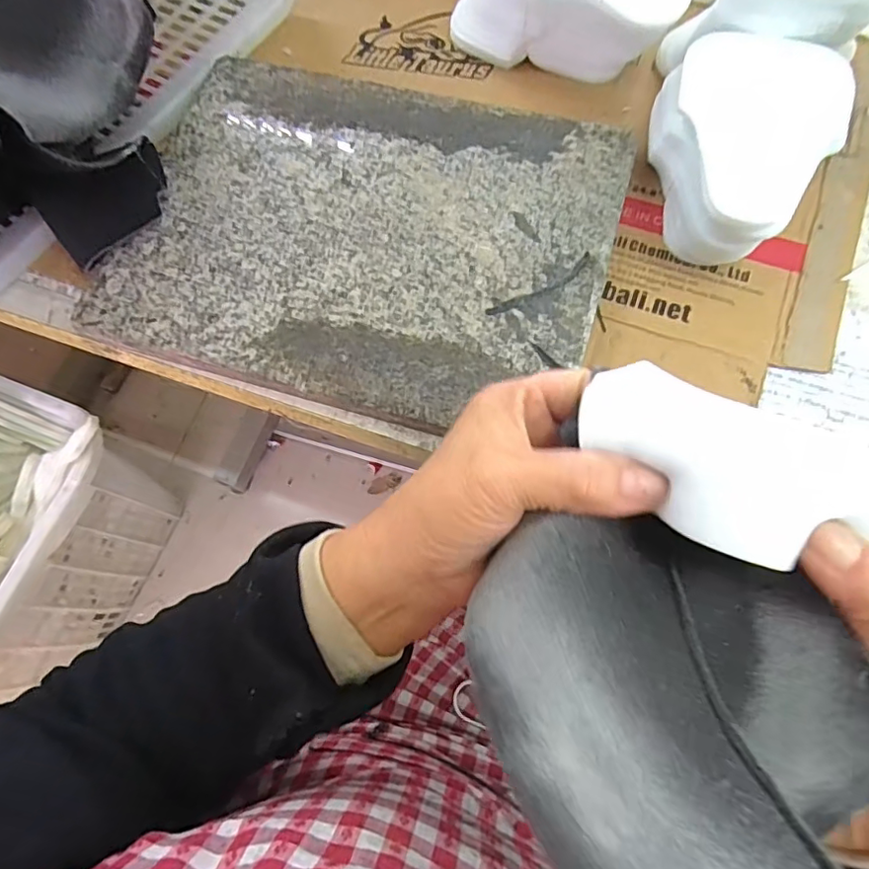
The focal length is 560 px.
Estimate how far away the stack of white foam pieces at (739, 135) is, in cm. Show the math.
Endpoints: (731, 32), (731, 264)
Actual span ≈ 17.6 cm
Span in the image = 264 - 32 = 232 px
Distance = focal length * actual span / span in the image = 560 * 17.6 / 232 = 42.5 cm
